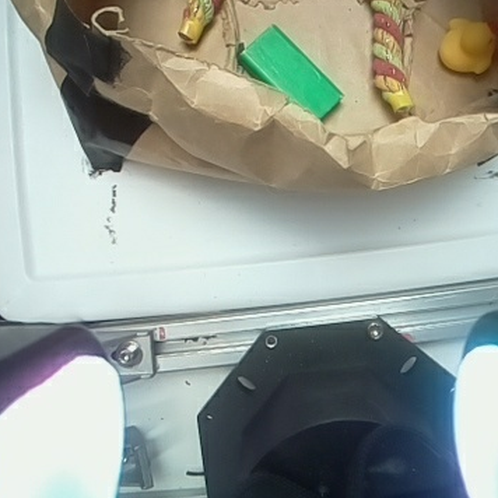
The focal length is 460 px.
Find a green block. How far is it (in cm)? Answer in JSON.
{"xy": [290, 74], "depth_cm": 27.3}
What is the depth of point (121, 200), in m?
0.287
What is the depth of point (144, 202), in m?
0.287
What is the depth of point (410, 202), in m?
0.282
